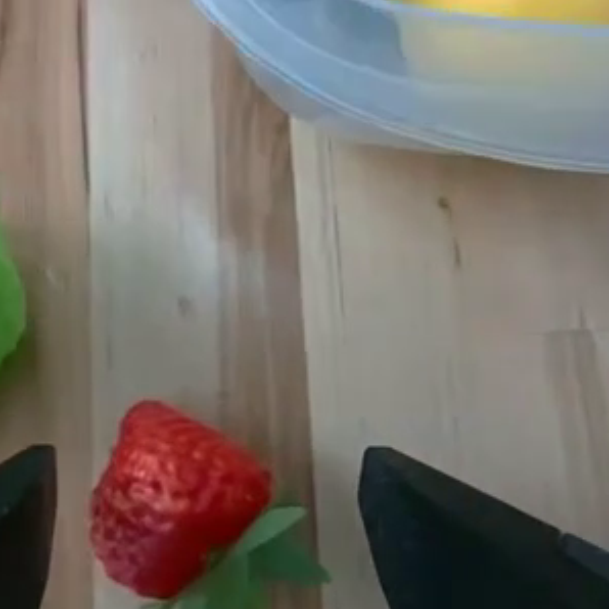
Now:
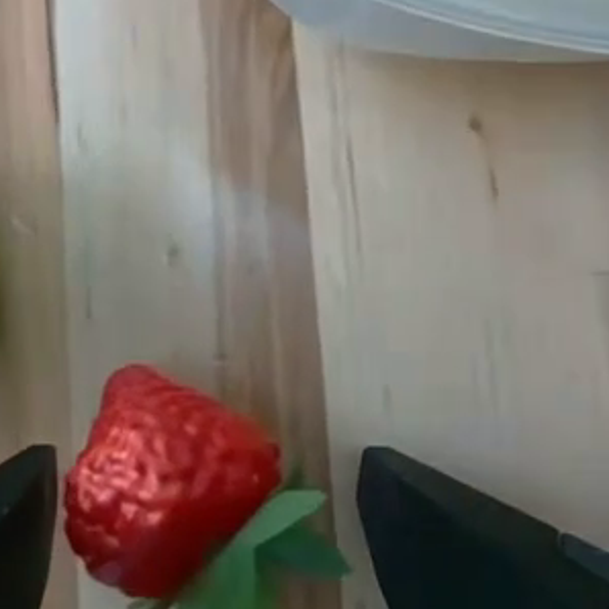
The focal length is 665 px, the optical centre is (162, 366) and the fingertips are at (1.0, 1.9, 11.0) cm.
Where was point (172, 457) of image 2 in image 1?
[182, 478]
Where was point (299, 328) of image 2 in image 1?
[290, 369]
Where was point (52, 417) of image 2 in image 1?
[75, 442]
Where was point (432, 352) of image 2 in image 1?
[403, 392]
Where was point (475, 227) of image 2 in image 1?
[441, 291]
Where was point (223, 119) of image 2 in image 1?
[229, 192]
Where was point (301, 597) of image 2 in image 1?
[286, 599]
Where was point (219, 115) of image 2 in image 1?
[226, 188]
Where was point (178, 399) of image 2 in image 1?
[187, 430]
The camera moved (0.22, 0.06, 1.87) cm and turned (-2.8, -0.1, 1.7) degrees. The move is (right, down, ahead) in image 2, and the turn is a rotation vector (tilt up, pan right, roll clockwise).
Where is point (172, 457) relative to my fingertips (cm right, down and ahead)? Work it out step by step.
Match in image 1: (182, 478)
Lens distortion: small, but there's too little parallax to triangulate reliably
Depth ≈ 8.3 cm
Right of the camera = (x - centre x) · depth / focal length = (172 - 162) · 8.3 / 665 = 0.1 cm
Down from the camera = (y - centre y) · depth / focal length = (457 - 366) · 8.3 / 665 = 1.1 cm
Offset = (right, down, depth) - fingertips = (0.1, 1.1, 8.3) - (1.0, 1.9, 11.0) = (-0.9, -0.8, -2.7) cm
If I closed now, would that point be between the fingertips? maybe
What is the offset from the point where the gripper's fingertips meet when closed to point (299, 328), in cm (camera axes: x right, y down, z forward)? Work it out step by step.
Match in image 1: (290, 369)
Lens distortion: small
Corrected for the turn = (290, 369) rotated by (2.8, 0.1, -1.7) degrees = (291, 333)
Shift in x = 291 - 299 = -8 px, too small to triangulate
Depth ≈ 11.1 cm
Right of the camera = (x - centre x) · depth / focal length = (299 - 162) · 11.1 / 665 = 2.3 cm
Down from the camera = (y - centre y) · depth / focal length = (328 - 366) · 11.1 / 665 = -0.6 cm
Offset = (right, down, depth) - fingertips = (2.3, -0.6, 11.1) - (1.0, 1.9, 11.0) = (1.3, -2.5, 0.1) cm
If I closed now, would that point be between the fingertips? no
